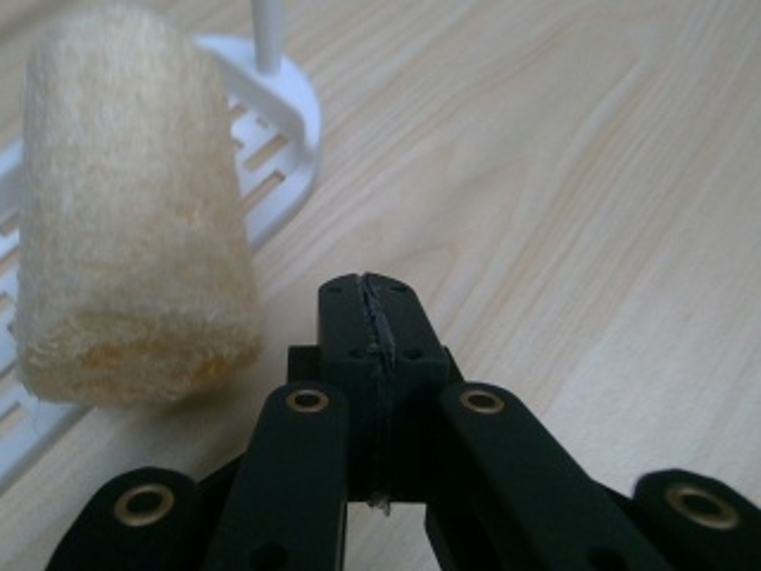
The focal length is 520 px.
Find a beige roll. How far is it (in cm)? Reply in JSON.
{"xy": [139, 315], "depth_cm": 9.7}
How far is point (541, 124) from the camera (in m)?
0.176
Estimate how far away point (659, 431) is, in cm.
13.8
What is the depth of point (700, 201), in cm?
16.8
